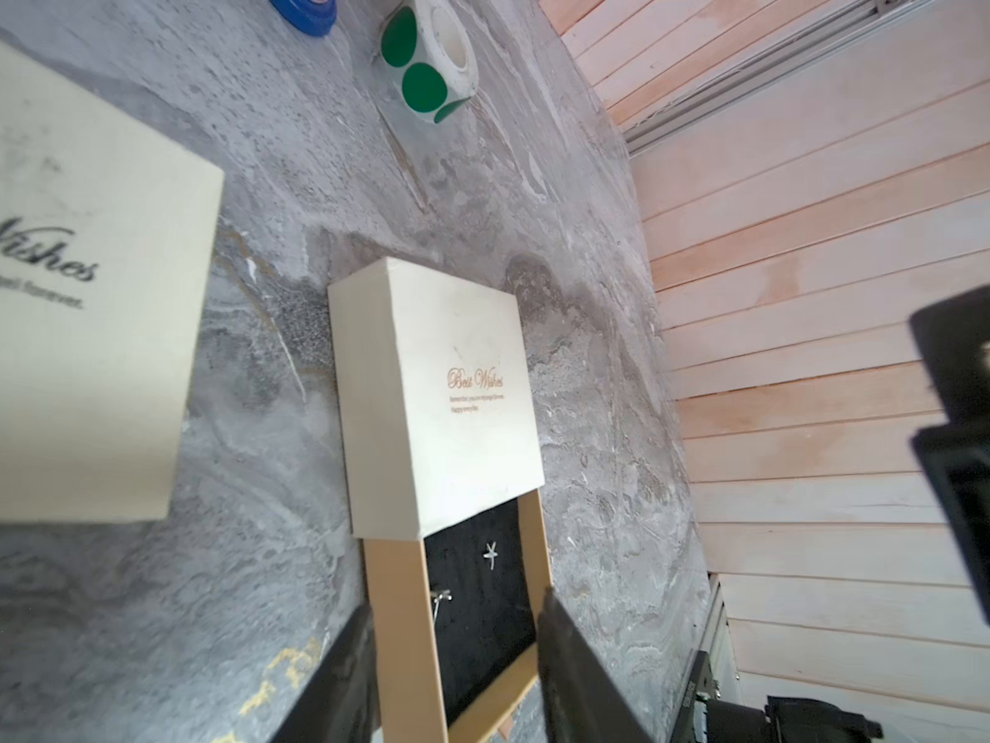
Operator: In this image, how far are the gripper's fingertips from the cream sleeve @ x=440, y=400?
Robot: 7 cm
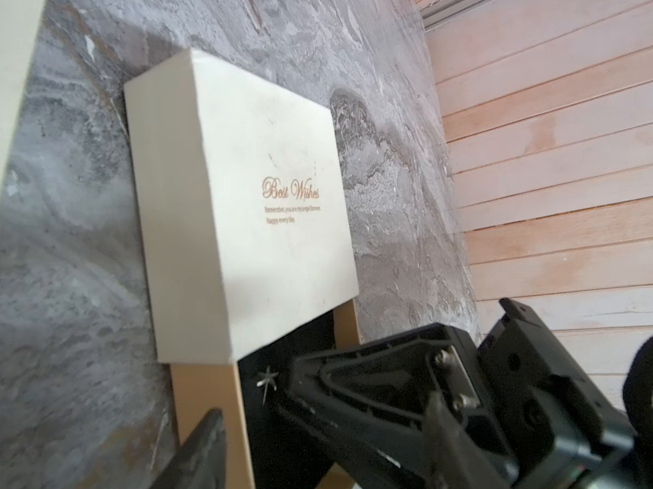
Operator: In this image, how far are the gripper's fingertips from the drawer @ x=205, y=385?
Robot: 4 cm
